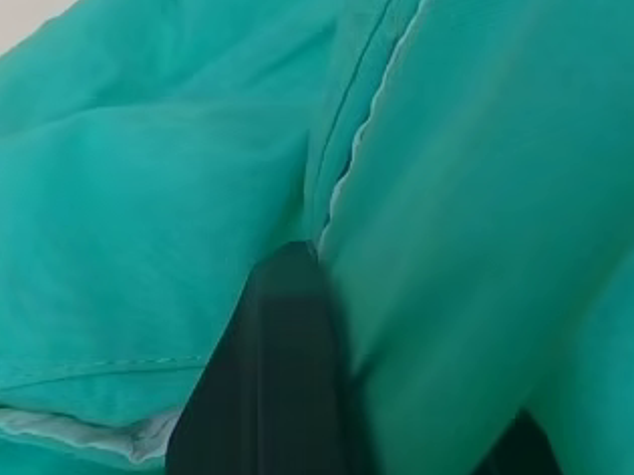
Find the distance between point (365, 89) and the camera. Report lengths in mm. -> The depth is 99mm.
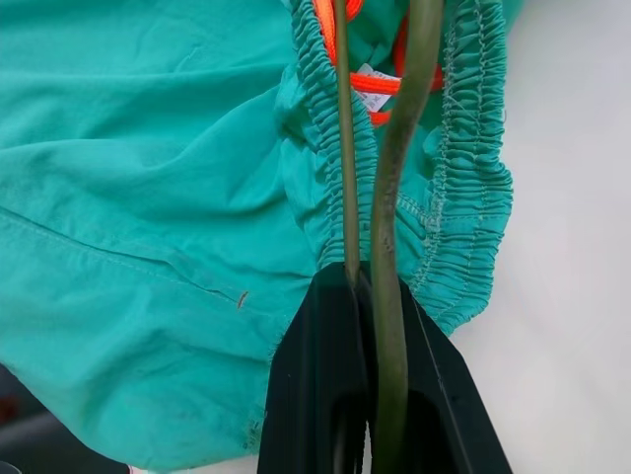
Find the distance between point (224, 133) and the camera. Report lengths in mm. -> The depth is 132mm.
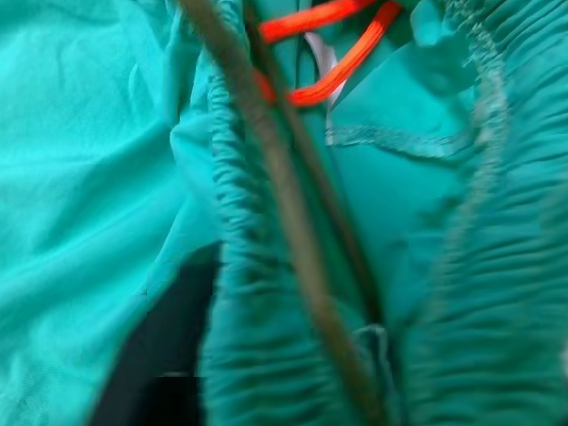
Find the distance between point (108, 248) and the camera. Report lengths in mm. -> The depth is 107mm.
